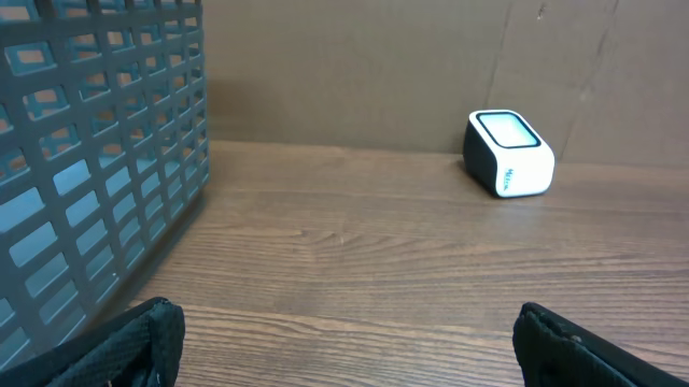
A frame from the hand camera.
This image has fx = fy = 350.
### How distant is the basket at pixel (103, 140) from the gripper fingertips, in centimetres? Leave out the unit.
22.3

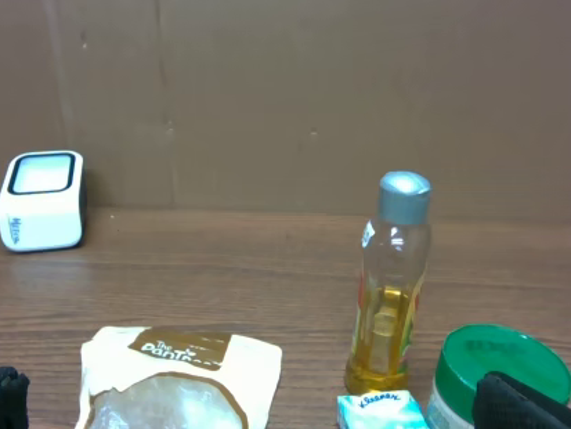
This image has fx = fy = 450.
### How distant is the bottle at pixel (397, 230) from the gripper fingertips, in centimetres? Leave out the unit.
20.3

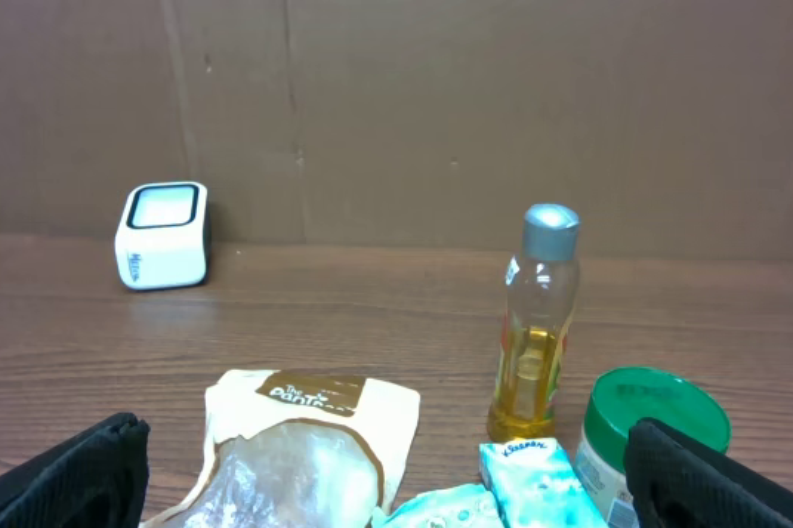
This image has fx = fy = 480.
### How distant is the bottle at pixel (543, 265) from the gripper fingertips, in centimetres? Leave out the unit.
20.3

